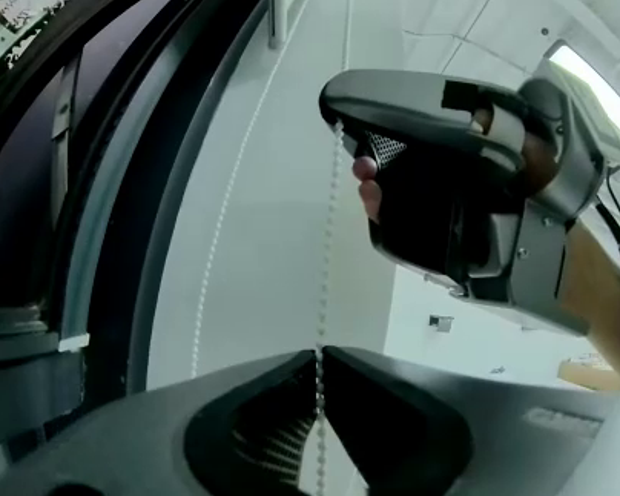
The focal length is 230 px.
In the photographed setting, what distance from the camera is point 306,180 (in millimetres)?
226

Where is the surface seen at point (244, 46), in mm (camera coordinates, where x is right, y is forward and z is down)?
(-87, 243, -268)

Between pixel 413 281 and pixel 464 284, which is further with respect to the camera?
pixel 413 281

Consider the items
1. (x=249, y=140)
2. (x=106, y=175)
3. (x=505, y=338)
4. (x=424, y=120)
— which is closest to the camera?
(x=424, y=120)

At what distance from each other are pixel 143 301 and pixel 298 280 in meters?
0.14

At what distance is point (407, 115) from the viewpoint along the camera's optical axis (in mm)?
90

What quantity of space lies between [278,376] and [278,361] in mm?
15

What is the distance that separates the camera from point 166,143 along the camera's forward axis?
0.621 ft

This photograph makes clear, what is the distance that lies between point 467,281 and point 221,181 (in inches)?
8.82

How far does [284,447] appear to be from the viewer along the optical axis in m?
0.08

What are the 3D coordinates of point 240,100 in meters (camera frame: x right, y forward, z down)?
(-0.081, 0.235, -0.171)

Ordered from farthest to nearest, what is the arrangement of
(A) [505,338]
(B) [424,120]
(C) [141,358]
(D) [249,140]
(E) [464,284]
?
(A) [505,338], (D) [249,140], (C) [141,358], (E) [464,284], (B) [424,120]

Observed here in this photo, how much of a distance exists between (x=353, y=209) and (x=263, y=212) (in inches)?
3.48

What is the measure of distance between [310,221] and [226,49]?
0.23 m

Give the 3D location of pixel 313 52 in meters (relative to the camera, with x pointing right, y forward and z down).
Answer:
(0.006, 0.254, -0.262)

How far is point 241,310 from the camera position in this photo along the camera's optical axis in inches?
8.36

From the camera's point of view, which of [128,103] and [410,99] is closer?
[410,99]

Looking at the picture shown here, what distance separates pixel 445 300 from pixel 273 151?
1.98 m

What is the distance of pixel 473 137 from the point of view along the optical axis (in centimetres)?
8.3

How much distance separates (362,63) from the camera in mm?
255

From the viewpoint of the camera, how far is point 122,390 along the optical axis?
6.34 inches

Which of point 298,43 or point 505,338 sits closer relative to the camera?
point 298,43

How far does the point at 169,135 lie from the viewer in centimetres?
19.1
